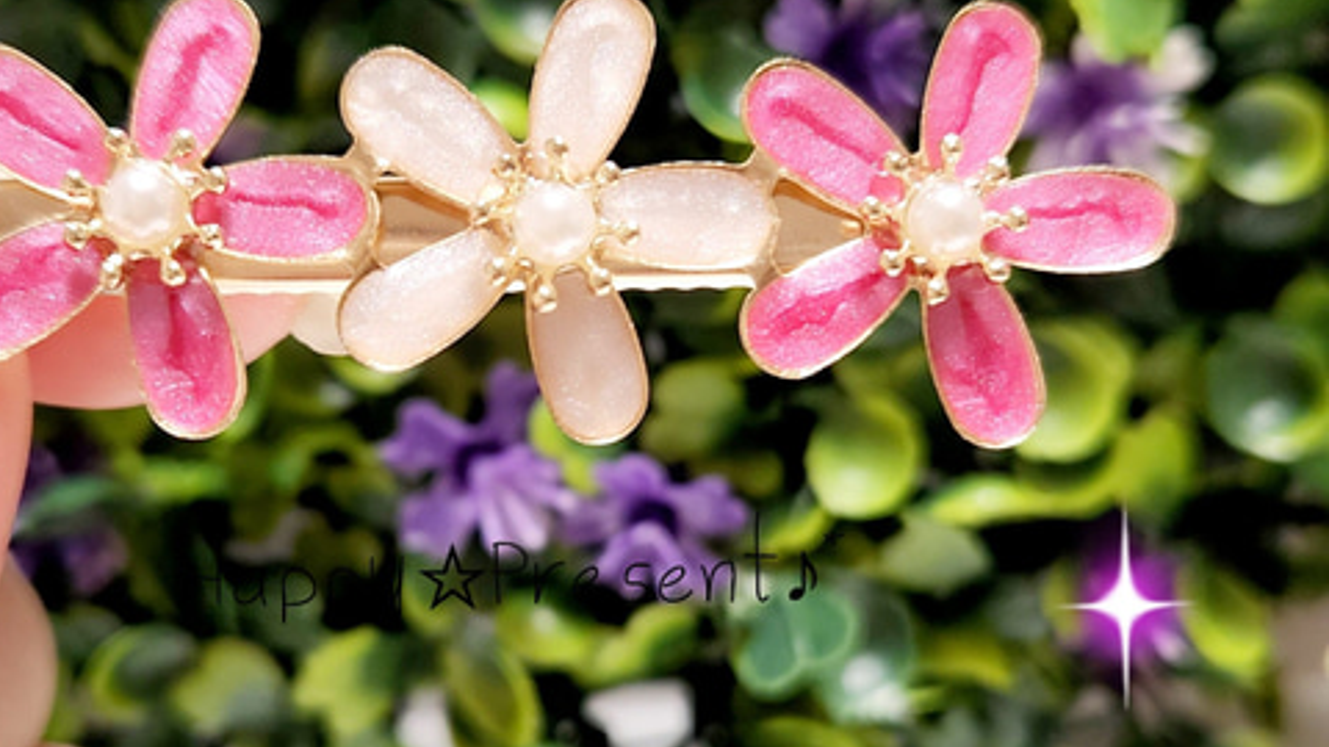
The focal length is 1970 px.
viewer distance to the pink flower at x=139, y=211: 92 millimeters
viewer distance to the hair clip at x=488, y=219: 95 millimeters
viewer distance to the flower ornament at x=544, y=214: 94 millimeters
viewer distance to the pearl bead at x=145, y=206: 92 millimeters
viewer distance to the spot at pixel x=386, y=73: 94 millimeters
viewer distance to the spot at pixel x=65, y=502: 141 millimeters
